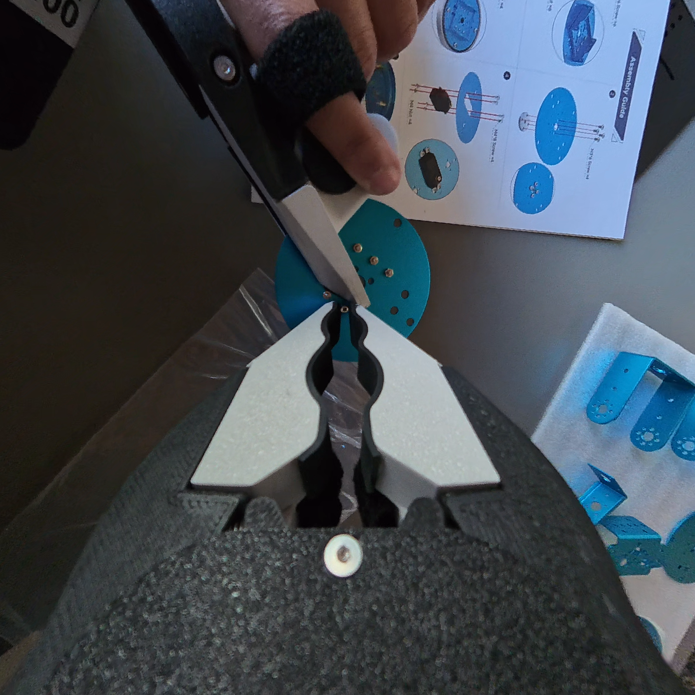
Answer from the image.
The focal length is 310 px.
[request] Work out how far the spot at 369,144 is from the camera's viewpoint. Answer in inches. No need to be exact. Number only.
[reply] 4
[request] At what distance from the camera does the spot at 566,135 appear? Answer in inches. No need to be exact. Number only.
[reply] 9
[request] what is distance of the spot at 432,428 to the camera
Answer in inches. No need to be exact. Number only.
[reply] 3
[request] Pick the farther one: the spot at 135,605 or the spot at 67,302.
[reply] spot at 67,302
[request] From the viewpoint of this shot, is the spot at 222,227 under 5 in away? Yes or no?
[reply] no
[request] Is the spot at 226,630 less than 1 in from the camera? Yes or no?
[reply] no
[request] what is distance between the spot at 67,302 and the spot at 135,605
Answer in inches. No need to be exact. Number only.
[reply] 9
